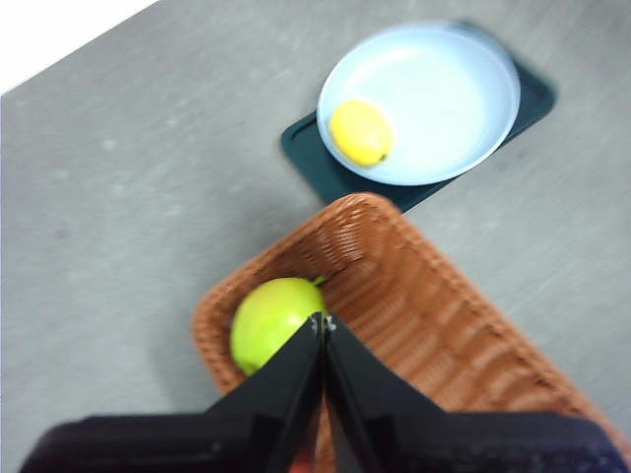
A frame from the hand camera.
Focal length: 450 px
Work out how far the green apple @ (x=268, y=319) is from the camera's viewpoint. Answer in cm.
Estimated at 33.3 cm.
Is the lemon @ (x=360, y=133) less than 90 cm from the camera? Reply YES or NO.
YES
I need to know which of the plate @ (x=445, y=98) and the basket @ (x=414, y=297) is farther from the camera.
My answer is the plate.
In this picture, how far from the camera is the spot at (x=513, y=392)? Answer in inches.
The camera is 13.4 in from the spot at (x=513, y=392).
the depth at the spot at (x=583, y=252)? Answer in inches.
16.1 in.
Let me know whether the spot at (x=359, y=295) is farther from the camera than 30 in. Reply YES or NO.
NO
